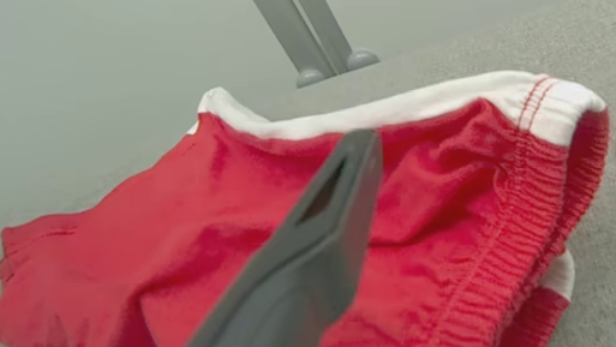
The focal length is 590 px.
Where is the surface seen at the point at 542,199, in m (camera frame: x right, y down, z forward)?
(0.063, 0.008, 0.155)

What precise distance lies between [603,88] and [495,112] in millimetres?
130

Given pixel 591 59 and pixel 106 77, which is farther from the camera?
pixel 106 77

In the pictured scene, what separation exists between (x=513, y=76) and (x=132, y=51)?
690 millimetres

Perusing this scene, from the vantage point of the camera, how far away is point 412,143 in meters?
0.188

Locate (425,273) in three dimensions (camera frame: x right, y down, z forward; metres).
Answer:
(0.034, 0.029, 0.173)

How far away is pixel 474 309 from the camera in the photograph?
0.151 meters

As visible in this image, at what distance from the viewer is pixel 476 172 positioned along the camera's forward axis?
0.173m

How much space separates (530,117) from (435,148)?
1.43 inches

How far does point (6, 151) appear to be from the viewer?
2.999 feet

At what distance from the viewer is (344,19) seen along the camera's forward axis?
719 millimetres

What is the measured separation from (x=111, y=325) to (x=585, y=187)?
0.160 m

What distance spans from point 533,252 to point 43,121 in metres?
0.825

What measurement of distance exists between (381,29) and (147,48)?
0.932 feet

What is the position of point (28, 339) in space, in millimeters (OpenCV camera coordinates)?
(-106, 64, 277)

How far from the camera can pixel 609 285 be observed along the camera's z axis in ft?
0.603

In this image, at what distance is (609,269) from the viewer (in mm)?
188

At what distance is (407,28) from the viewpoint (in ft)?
2.320

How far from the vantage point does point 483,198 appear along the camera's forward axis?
0.573 feet
